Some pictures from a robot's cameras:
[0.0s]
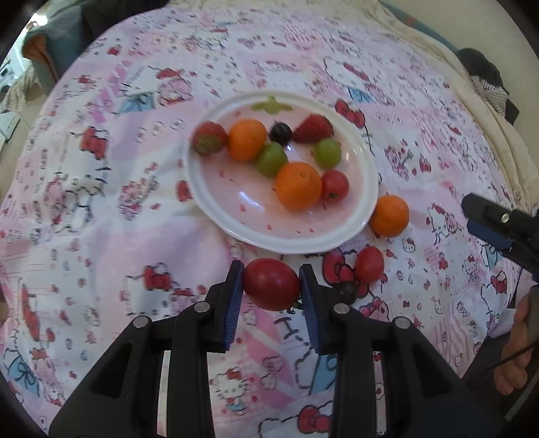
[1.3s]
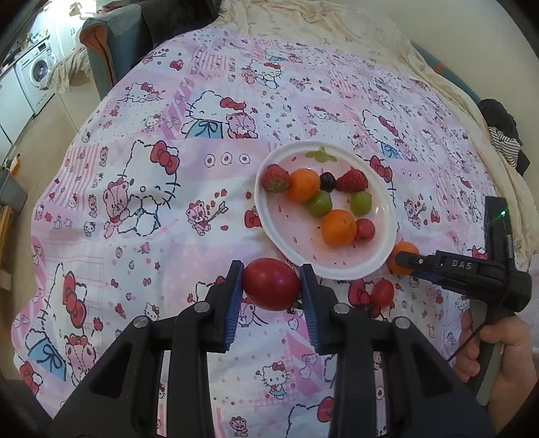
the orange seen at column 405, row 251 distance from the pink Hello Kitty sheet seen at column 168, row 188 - 0.301 metres.
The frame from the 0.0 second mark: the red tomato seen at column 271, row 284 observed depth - 0.103 metres.
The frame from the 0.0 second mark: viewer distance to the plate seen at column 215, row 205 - 0.165 metres.
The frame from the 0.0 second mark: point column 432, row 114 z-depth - 0.302 metres.
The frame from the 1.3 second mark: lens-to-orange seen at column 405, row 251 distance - 0.220 metres.
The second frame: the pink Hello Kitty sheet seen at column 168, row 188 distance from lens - 0.222 metres.
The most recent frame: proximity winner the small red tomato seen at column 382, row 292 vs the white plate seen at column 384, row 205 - The small red tomato.
